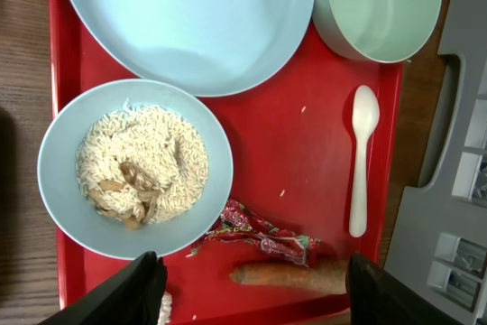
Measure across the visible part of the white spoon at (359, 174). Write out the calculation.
Physical span ~ 15.7 cm
Edge pixels: (354, 236), (368, 86)
Apparent span = sqrt((368 - 354)**2 + (236 - 86)**2) = 151 px
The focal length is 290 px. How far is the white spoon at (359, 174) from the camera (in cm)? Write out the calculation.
Distance = focal length * physical span / apparent span = 290 * 15.7 / 151 = 30.2 cm
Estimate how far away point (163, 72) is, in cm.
22.2
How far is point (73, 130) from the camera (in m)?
0.193
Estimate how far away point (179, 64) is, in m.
0.228
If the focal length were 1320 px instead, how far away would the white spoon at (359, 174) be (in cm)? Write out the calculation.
Distance = focal length * physical span / apparent span = 1320 * 15.7 / 151 = 137.2 cm
